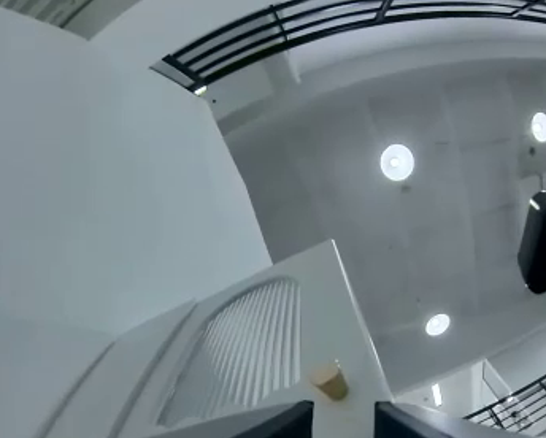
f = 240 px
Which is farther away in this picture, point (346, 70) or the knob? Answer: point (346, 70)
